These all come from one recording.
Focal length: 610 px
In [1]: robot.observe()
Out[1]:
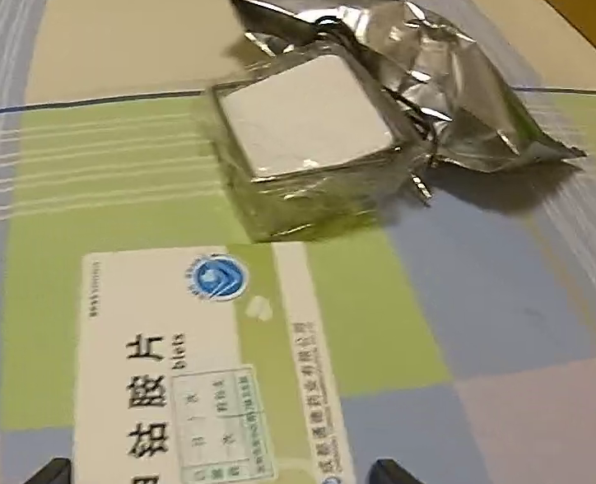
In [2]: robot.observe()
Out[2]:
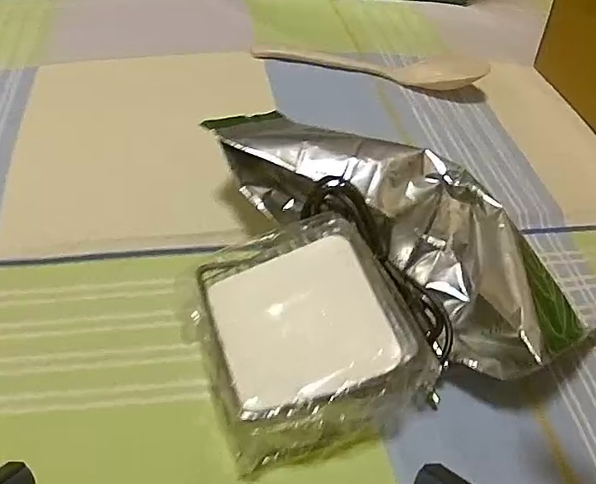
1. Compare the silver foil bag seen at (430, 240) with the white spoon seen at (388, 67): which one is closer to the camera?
The silver foil bag
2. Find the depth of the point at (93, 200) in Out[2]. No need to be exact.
About 280 millimeters
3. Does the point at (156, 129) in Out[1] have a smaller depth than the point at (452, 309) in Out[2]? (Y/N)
N
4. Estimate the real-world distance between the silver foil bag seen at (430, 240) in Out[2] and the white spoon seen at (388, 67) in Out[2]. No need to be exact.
About 191 millimeters
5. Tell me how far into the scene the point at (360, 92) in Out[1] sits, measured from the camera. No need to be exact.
About 243 millimeters
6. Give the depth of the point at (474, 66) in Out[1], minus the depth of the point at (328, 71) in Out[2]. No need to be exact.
-126 millimeters
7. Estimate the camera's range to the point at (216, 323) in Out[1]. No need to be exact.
About 164 millimeters
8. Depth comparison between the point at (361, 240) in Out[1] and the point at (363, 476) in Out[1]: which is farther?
The point at (361, 240) in Out[1]
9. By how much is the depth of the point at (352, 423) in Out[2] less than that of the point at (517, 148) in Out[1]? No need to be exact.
42 millimeters
